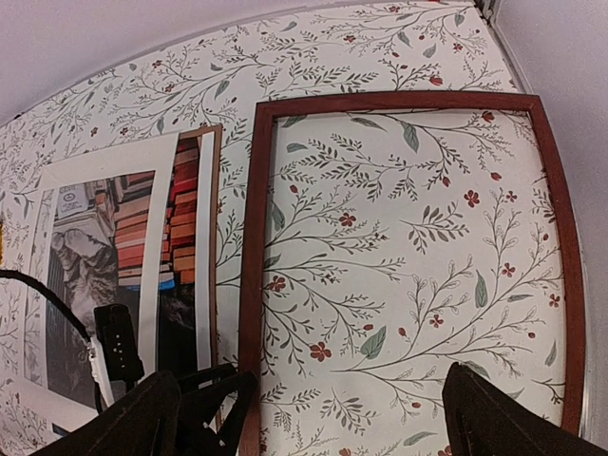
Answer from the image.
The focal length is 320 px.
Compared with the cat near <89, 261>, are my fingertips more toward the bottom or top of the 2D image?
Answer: Bottom
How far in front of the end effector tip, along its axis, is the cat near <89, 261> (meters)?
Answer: ~0.240 m
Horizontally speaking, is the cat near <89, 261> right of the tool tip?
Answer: No
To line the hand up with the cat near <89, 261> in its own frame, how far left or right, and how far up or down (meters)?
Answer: Left by 0.279 m; down by 0.105 m
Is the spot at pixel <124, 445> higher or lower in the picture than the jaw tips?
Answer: Lower
